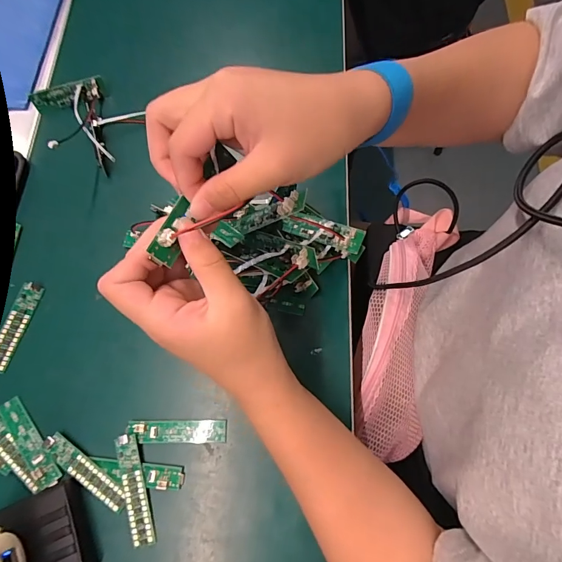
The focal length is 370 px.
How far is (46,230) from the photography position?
37.9 cm

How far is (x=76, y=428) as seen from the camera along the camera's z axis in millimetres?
318

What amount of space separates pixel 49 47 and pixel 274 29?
10.81 inches

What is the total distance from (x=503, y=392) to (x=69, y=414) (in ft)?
1.103

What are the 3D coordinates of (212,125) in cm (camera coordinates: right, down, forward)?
(-3.3, -7.5, 17.9)

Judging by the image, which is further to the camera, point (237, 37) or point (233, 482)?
point (237, 37)

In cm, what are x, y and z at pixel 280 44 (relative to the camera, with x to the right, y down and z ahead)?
(-0.1, -30.3, 47.3)

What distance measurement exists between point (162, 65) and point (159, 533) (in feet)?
1.624

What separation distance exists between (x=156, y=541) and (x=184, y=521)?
2.5 centimetres

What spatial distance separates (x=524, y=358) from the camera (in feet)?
0.724

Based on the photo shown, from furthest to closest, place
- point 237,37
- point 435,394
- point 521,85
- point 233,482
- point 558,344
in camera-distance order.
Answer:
point 237,37, point 435,394, point 233,482, point 521,85, point 558,344

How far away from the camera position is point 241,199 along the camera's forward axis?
19.8cm

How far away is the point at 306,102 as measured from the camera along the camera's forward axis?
182 mm

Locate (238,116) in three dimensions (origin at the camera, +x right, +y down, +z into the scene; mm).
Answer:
(-20, -78, 176)

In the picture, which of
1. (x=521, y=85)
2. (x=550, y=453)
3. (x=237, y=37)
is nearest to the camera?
(x=550, y=453)

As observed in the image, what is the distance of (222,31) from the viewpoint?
476 millimetres

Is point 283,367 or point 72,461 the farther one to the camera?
point 72,461

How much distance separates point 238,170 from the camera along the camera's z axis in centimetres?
19.0

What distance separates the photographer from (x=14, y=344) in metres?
0.343

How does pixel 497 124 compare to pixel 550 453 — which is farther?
pixel 497 124

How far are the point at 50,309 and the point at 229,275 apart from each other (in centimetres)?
24.4

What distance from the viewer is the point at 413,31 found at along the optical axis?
771 millimetres

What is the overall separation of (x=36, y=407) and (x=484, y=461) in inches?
13.82
